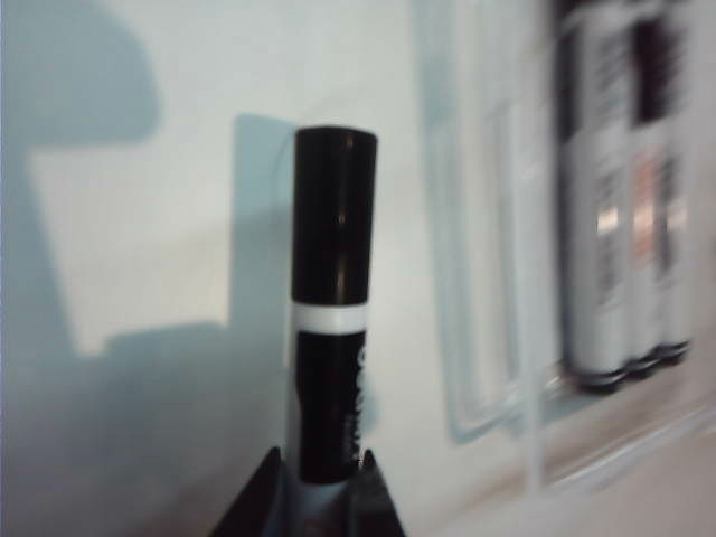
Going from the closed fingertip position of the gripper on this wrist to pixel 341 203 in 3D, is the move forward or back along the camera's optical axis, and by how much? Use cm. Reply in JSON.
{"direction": "back", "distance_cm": 1.8}

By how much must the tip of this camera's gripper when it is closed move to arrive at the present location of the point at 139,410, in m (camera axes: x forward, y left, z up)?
(0.026, 0.045, 0.005)

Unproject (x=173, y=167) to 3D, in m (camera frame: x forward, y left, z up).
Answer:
(0.114, 0.043, 0.023)

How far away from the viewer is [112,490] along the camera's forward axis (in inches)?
4.80

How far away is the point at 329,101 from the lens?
0.126 meters

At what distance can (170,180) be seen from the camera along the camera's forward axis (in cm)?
11.4

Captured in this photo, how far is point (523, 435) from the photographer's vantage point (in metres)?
0.178

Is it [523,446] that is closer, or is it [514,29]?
[514,29]

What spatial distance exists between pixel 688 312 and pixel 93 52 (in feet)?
0.636

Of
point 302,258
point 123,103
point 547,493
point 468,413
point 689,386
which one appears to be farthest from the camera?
point 689,386

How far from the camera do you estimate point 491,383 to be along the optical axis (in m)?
0.168

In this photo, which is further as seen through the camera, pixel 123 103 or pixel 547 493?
pixel 547 493

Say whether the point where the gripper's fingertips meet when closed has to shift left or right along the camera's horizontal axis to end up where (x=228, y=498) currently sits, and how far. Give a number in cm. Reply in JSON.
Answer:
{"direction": "left", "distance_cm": 2.7}

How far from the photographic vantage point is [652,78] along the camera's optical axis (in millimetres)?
150

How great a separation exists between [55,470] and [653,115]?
0.186 meters

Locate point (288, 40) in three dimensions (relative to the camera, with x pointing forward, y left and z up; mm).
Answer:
(119, 19, 53)

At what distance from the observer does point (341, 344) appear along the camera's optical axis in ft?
0.263

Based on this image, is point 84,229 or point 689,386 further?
point 689,386

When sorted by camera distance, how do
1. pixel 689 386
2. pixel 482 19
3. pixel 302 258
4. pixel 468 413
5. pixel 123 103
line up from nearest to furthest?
pixel 302 258 < pixel 123 103 < pixel 482 19 < pixel 468 413 < pixel 689 386

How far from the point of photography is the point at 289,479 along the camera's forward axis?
0.087m

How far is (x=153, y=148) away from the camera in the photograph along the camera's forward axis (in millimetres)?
112

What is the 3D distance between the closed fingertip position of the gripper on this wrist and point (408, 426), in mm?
66

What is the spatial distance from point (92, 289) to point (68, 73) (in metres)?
0.045

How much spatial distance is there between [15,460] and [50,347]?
0.027 meters

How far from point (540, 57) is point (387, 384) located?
105 millimetres

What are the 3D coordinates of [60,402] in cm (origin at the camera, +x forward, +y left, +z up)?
(11.4, 6.8, -3.0)

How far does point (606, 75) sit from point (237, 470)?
147mm
